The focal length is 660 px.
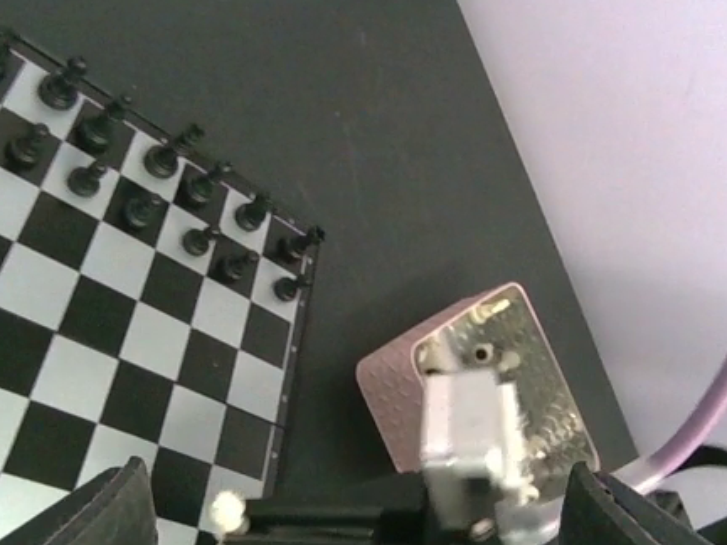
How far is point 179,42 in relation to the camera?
0.429 meters

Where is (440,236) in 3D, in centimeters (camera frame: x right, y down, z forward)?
(6.6, -3.1, 57.4)

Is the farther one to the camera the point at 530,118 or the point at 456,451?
the point at 530,118

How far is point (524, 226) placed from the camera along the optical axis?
69.8 centimetres

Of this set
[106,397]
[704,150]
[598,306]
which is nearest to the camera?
[106,397]

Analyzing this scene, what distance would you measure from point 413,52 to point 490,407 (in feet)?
1.679

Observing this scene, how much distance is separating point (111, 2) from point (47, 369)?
0.779ft

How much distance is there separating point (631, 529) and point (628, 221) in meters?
0.721

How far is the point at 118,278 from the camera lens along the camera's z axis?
32.6cm

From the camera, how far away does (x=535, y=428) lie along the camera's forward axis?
0.562m

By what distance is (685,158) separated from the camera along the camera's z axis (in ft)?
2.270

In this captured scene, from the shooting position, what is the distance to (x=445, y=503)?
0.204 metres

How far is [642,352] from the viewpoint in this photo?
748 millimetres

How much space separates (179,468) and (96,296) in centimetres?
9.1

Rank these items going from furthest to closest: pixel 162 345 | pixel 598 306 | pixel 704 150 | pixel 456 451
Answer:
pixel 598 306, pixel 704 150, pixel 162 345, pixel 456 451

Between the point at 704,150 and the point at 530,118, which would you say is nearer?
the point at 704,150

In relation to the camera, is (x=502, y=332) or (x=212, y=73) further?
(x=502, y=332)

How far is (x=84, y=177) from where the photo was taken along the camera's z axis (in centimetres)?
32.0

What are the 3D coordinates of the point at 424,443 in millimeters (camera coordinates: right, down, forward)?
(19, 52, 203)

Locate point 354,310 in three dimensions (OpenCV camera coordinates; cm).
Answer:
(-0.7, 2.7, 46.5)

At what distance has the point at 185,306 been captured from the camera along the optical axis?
13.71 inches

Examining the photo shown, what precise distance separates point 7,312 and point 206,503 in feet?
0.421

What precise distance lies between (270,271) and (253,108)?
0.131 m
